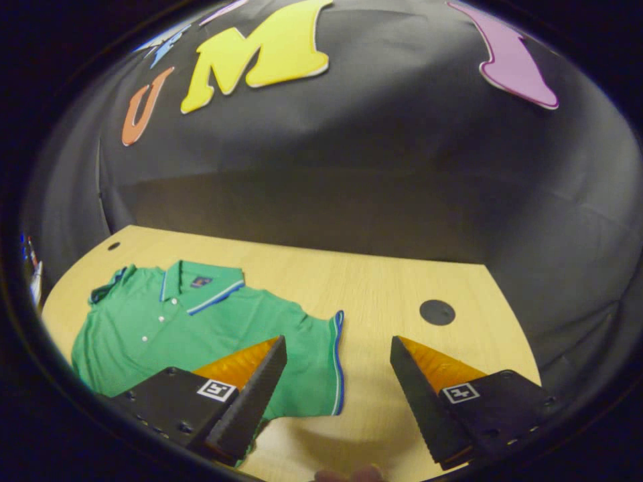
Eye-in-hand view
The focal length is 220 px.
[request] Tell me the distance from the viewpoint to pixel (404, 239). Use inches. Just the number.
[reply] 13.7
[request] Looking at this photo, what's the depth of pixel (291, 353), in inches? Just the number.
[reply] 8.1
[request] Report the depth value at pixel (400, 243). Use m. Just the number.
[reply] 0.356
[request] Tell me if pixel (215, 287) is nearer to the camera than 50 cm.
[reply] Yes.
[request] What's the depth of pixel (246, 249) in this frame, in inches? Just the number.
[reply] 16.6
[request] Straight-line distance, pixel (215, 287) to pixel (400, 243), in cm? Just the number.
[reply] 32.0
